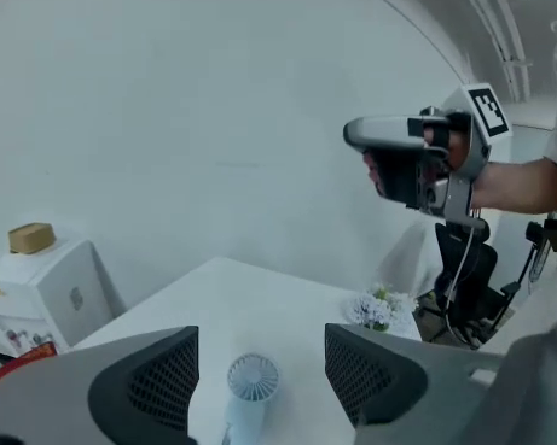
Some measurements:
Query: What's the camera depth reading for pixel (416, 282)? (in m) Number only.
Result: 1.504
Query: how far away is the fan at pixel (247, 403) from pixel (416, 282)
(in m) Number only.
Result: 1.947
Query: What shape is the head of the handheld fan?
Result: Round, like a disc
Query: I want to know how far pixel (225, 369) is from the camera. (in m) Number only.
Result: 0.230
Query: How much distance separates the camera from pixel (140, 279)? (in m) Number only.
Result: 0.553
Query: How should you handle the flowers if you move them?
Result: Gently, without crushing the petals
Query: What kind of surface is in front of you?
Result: A plain white tabletop stands in front of a white wall.
